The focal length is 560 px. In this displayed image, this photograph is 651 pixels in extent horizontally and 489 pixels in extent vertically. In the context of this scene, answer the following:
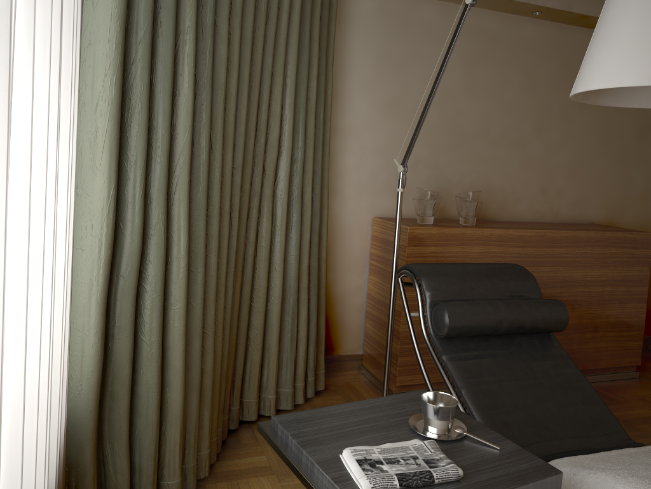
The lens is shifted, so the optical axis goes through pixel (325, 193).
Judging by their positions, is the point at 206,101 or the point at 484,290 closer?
the point at 206,101

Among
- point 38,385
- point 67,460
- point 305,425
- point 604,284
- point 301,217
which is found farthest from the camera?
point 604,284

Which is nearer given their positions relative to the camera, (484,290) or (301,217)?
(484,290)

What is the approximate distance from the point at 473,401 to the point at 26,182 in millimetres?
1630

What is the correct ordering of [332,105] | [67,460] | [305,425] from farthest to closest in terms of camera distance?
[332,105]
[67,460]
[305,425]

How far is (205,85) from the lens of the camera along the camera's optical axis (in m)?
1.87

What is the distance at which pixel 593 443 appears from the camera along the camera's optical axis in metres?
1.86

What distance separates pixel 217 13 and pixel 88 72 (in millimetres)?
581

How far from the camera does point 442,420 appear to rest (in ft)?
4.66

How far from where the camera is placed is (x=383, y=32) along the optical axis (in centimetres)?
315

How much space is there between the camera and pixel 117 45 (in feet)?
4.98

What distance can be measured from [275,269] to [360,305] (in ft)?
2.88

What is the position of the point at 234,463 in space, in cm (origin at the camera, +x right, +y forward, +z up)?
(-35, 218, -105)

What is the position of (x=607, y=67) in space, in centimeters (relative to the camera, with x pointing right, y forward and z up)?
(68, 135, 30)

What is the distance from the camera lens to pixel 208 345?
6.62 ft

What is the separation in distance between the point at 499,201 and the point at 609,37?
221cm

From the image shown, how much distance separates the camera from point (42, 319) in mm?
927

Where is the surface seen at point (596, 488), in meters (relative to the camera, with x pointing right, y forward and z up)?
(0.65, 1.35, -0.71)

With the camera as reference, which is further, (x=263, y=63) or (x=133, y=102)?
(x=263, y=63)

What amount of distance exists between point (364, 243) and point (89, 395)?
1881 millimetres

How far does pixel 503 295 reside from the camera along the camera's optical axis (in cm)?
228

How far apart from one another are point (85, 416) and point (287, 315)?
1166 mm

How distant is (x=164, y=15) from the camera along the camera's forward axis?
1.68 m
